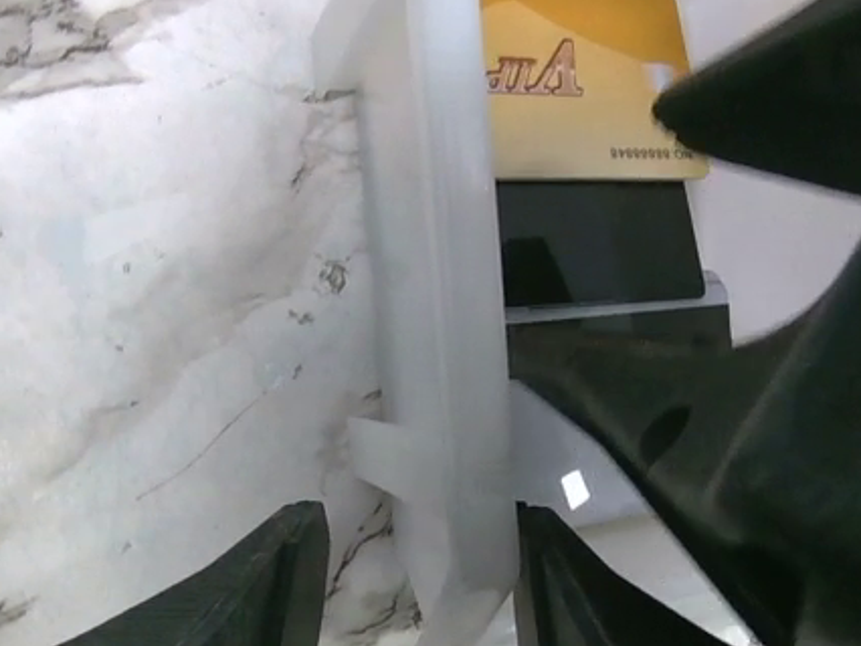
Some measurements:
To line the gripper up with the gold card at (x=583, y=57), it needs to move 0.04m to the right.
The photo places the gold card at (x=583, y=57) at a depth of 0.20m.
